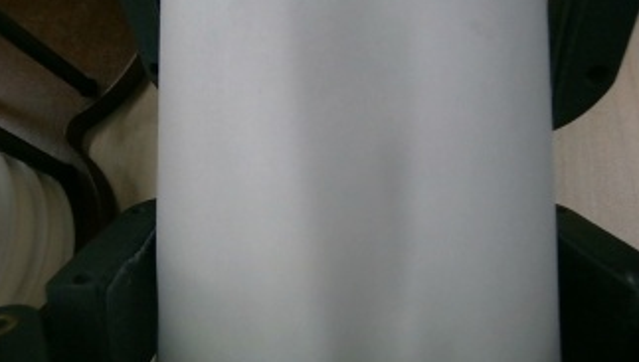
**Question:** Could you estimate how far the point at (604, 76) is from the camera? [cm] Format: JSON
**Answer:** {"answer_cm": 6.3}

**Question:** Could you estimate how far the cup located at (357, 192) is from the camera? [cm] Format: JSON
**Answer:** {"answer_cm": 5.5}

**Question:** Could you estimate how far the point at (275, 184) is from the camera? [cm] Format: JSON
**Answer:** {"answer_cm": 5.6}

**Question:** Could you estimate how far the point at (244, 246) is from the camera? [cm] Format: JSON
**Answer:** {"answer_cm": 5.7}

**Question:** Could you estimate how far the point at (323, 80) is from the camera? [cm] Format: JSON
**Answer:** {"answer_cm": 5.4}

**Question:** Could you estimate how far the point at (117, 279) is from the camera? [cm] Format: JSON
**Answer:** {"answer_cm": 6.3}

